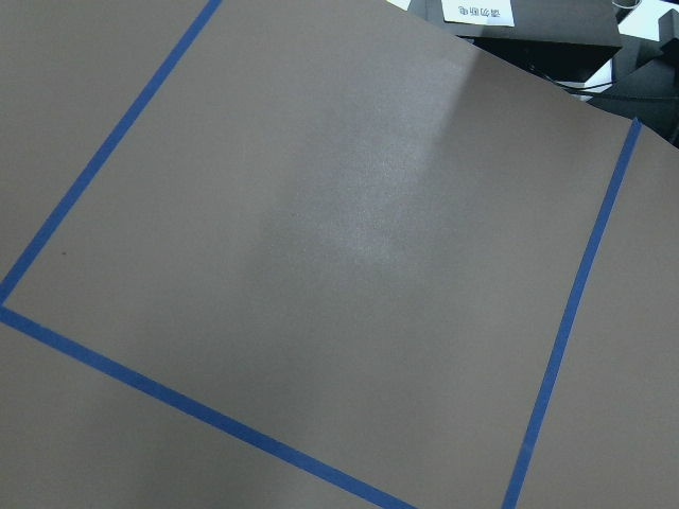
Q1. Is the spot at (323, 97) more distant from the camera than 19 centimeters?
A1. Yes

Q2. Report the depth value at the spot at (81, 273). Measure in centimetres. Round it.
A2. 36 centimeters

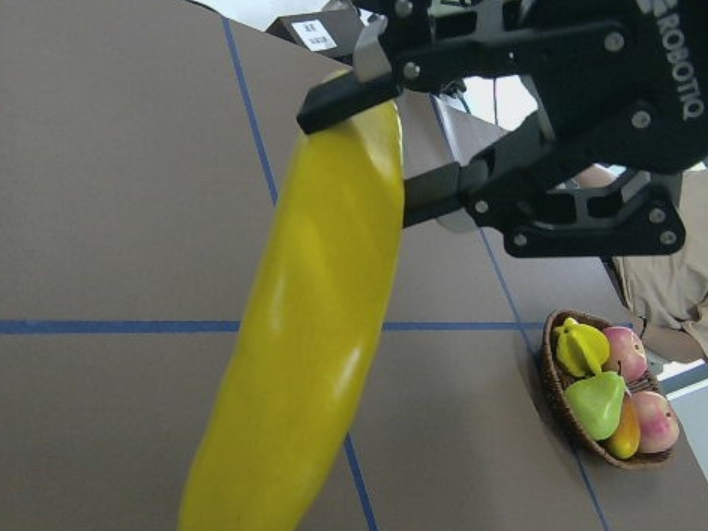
Q3. Is the spot at (47, 267) more distant from the camera than 30 centimeters?
A3. Yes

Q4. Report the depth value at the spot at (107, 143). Measure in centimetres. Round it.
A4. 61 centimeters

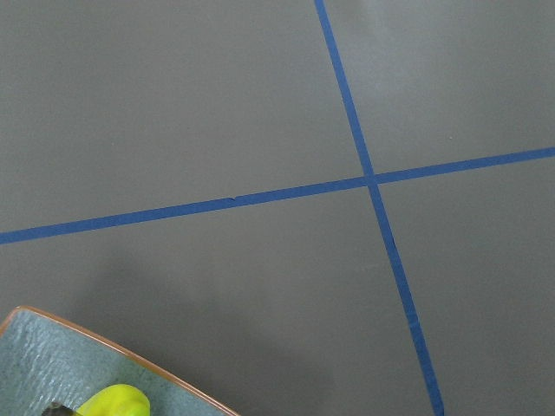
Q5. Is the spot at (201, 219) more distant from the camera than 90 centimeters?
A5. No

Q6. Report the depth value at the spot at (63, 121). Measure in centimetres. Round it.
A6. 38 centimeters

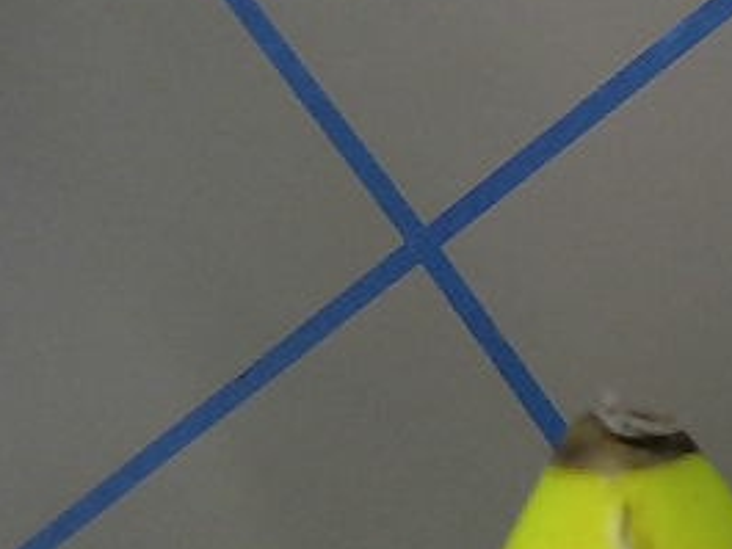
Q7. Is the spot at (683, 299) more distant from the camera than 100 centimeters?
A7. No

Q8. Report the depth value at the spot at (305, 332). Measure in centimetres. Round it.
A8. 52 centimeters

